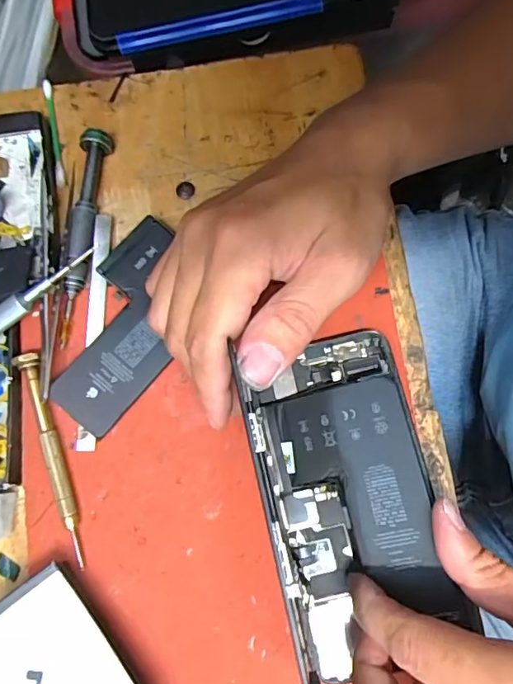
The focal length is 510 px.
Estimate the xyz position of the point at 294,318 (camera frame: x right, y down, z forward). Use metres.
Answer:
(0.015, -0.009, 0.200)

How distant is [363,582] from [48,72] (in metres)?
0.425

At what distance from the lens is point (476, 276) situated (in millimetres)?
407

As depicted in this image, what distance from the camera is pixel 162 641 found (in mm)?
244

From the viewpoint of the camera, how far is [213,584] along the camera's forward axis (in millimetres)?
250

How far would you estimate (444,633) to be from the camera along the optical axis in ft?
0.615

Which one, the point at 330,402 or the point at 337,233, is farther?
the point at 330,402

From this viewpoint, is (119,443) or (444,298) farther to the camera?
(444,298)

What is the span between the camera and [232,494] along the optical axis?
257mm

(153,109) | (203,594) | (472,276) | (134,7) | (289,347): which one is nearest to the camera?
(289,347)

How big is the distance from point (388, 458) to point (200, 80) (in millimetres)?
244

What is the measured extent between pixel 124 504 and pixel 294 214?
16.5 cm

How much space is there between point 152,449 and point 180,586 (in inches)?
2.67

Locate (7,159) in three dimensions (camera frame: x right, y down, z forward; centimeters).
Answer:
(-14.7, -10.7, 29.8)

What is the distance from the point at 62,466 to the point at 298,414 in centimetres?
12.2

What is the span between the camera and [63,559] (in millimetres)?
250

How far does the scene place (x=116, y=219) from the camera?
0.965ft

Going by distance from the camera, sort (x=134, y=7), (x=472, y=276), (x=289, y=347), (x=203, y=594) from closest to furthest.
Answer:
(x=289, y=347), (x=203, y=594), (x=134, y=7), (x=472, y=276)

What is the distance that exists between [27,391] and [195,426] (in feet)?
0.292

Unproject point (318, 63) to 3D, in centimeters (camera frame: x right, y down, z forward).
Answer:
(3.8, -17.0, 31.0)

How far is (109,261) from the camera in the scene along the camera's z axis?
0.274m

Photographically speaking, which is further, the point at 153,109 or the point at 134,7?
the point at 134,7

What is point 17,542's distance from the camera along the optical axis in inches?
10.23
